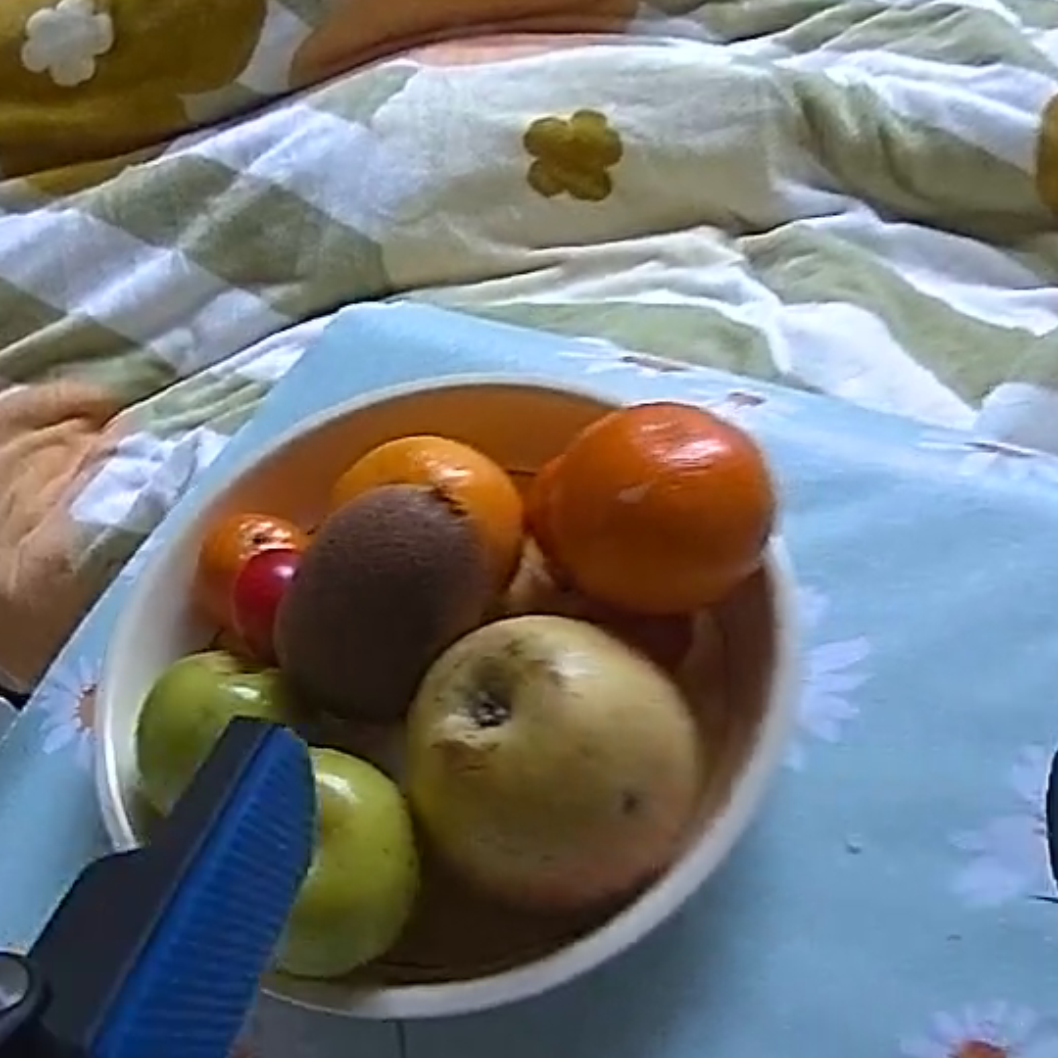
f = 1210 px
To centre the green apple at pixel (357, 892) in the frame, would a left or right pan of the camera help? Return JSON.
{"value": "left"}
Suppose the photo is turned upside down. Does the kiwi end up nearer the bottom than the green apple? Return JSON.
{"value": "yes"}
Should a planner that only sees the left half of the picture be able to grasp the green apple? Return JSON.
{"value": "yes"}
